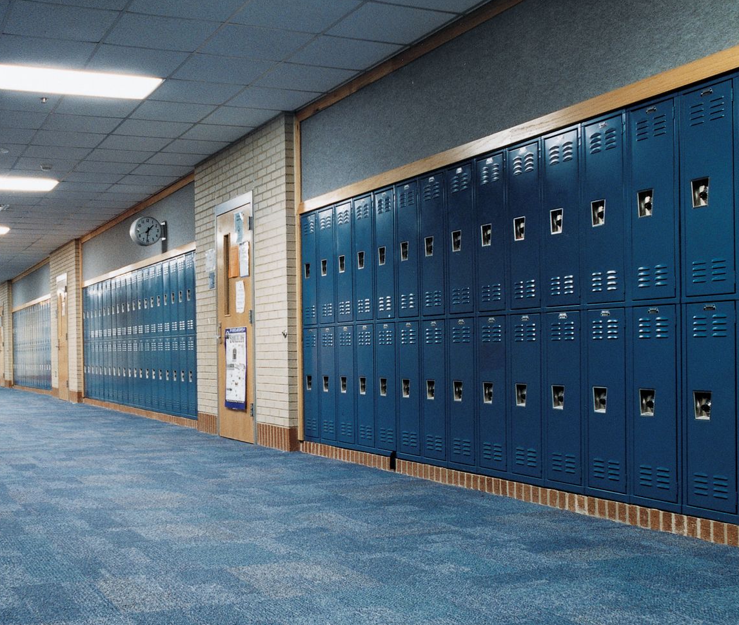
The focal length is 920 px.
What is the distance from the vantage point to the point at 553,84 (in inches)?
212

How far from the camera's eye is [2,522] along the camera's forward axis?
4.49 metres

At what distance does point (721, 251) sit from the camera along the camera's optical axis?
432 centimetres

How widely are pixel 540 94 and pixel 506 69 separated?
15.7 inches

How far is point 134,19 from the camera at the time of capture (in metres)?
5.71

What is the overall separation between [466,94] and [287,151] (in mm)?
2561

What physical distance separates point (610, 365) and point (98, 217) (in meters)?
10.4

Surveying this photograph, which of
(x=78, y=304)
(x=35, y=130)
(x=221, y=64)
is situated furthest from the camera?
(x=78, y=304)

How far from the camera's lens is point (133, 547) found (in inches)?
155

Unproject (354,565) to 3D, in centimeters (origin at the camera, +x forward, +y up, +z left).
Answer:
(366, -102, 6)

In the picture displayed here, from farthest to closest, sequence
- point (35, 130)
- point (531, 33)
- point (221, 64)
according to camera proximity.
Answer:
point (35, 130)
point (221, 64)
point (531, 33)

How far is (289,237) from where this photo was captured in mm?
8255

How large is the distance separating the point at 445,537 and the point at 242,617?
1540 mm

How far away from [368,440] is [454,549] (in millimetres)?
3093

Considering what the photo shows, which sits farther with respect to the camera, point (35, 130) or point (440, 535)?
point (35, 130)

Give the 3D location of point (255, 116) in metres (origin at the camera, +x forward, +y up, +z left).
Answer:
(8.32, 1.74, 1.04)

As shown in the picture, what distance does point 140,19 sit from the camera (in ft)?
18.8

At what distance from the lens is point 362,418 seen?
23.5 ft

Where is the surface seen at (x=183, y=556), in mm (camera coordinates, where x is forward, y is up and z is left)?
(3781, -1036, 787)

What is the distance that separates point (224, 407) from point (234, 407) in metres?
0.33

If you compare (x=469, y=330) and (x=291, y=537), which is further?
(x=469, y=330)

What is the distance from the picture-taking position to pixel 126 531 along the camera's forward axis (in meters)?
4.31

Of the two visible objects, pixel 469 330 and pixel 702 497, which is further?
pixel 469 330
